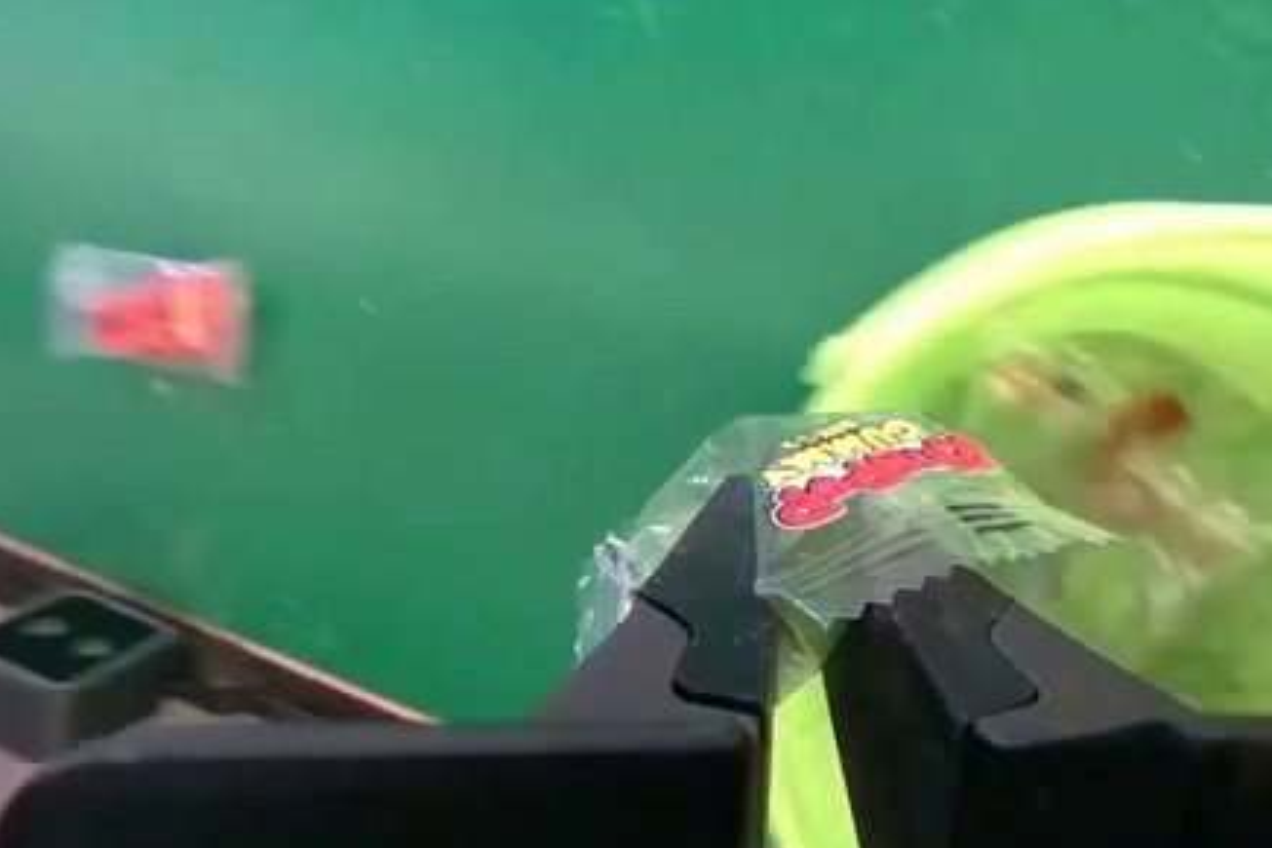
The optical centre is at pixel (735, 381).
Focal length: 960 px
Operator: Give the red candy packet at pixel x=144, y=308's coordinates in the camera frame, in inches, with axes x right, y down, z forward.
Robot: (-7.5, -0.8, 12.2)
